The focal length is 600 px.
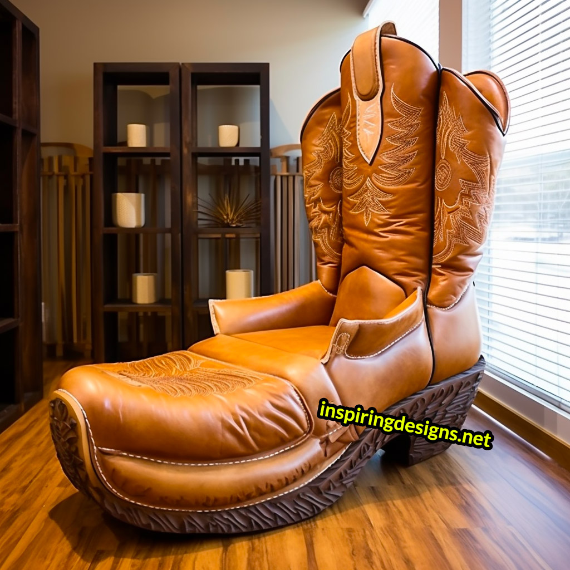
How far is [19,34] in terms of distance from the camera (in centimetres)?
242

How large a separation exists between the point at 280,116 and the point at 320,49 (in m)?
0.47

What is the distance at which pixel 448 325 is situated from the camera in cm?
177

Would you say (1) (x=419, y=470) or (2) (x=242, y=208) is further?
(2) (x=242, y=208)

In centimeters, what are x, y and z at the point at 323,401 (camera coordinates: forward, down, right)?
(146, 28, 9)

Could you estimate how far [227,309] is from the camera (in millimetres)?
1913

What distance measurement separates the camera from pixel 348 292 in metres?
1.96

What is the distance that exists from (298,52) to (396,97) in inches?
80.0

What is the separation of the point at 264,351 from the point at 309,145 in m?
0.85

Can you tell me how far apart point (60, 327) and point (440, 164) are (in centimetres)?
263

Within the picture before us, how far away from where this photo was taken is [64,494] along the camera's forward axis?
1.65 metres

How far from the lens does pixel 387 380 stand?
1.59 metres

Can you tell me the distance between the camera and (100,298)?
10.5ft

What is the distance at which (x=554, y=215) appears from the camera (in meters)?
1.91

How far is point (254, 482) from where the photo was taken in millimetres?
1360

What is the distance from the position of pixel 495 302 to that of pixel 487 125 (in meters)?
0.88

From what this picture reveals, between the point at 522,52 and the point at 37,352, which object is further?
the point at 37,352

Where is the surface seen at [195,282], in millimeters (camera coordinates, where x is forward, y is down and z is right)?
(3549, -15, -530)

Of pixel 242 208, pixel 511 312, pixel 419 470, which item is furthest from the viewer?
pixel 242 208

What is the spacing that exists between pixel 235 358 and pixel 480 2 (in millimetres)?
1743

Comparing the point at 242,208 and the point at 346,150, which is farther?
the point at 242,208

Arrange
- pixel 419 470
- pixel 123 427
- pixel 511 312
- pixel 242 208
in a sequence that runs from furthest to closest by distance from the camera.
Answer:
pixel 242 208 > pixel 511 312 > pixel 419 470 > pixel 123 427

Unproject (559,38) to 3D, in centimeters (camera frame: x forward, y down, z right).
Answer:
(187, -77, 85)
